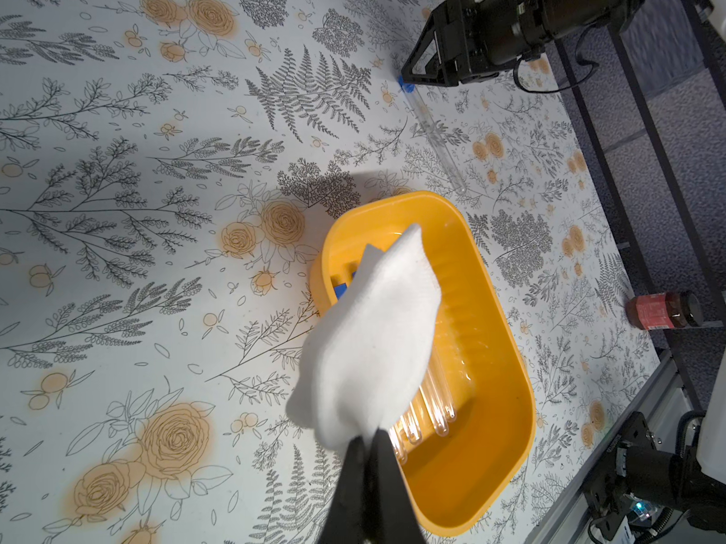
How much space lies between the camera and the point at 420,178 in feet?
1.217

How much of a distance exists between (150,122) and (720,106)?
80.2 cm

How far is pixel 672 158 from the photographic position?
1.802ft

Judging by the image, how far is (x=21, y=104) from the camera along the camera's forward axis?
205 millimetres

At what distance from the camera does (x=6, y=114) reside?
201 mm

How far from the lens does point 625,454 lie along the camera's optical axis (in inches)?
16.92

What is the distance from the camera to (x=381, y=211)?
0.257 metres

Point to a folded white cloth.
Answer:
(373,339)

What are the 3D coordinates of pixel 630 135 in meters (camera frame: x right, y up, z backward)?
(0.521, 0.250, -0.592)

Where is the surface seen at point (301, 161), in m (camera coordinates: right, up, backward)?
(-0.060, 0.101, -0.298)

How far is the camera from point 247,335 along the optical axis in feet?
0.796

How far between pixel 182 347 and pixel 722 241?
813 millimetres

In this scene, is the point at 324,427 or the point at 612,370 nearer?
the point at 324,427

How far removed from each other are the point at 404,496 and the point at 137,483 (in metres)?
0.211

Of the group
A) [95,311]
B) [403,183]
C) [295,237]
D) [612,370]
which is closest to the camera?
[95,311]

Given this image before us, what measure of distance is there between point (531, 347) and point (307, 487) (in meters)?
0.320

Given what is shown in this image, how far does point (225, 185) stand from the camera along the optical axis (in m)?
0.258

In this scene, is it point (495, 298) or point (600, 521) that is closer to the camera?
point (495, 298)
